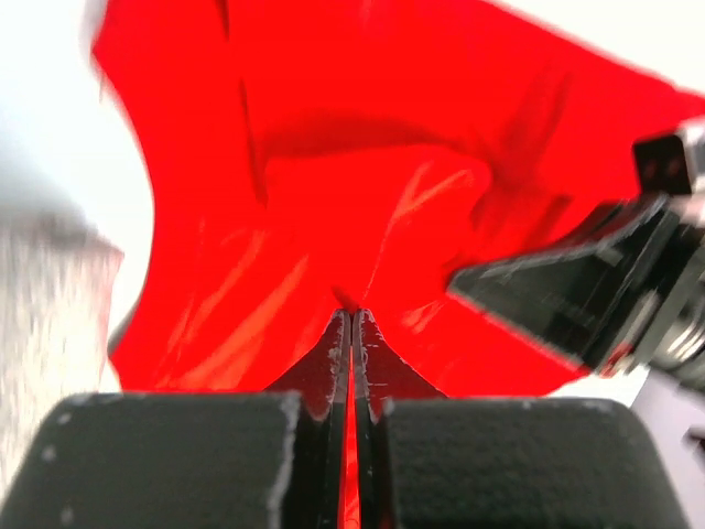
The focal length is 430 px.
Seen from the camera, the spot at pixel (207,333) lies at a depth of 9.1 inches.
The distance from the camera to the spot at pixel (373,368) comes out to 3.7 inches.
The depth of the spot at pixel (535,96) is 12.1 inches.
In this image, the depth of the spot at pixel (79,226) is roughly 7.0 inches.
